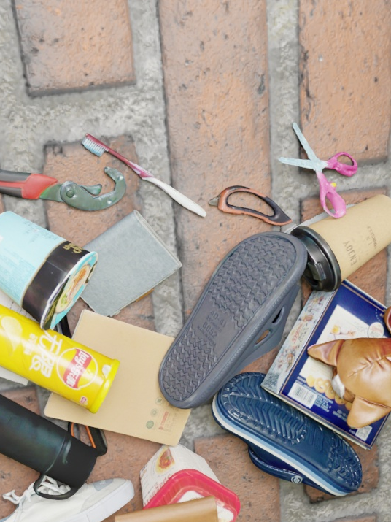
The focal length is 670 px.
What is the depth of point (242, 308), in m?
0.82
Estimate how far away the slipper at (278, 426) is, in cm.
95.0
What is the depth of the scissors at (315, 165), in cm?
83.9
